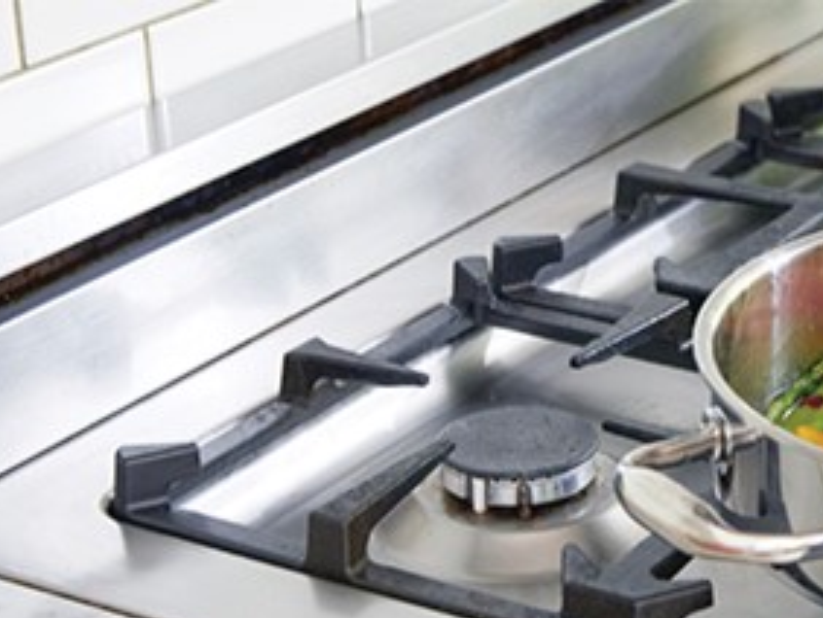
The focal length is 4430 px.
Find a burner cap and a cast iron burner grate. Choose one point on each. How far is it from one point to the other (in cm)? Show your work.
Burner cap: at (518, 456), depth: about 179.4 cm
Cast iron burner grate: at (658, 330), depth: about 190.3 cm
Gap in the image plane: about 7.4 cm
Depth gap = 190.3 - 179.4 = 10.9 cm
Distance = sqrt(gap in the image plane^2 + depth gap^2) = sqrt(7.4^2 + 10.9^2) = 13.2 cm
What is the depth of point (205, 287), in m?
1.889
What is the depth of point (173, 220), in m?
1.892
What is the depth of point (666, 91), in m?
2.224
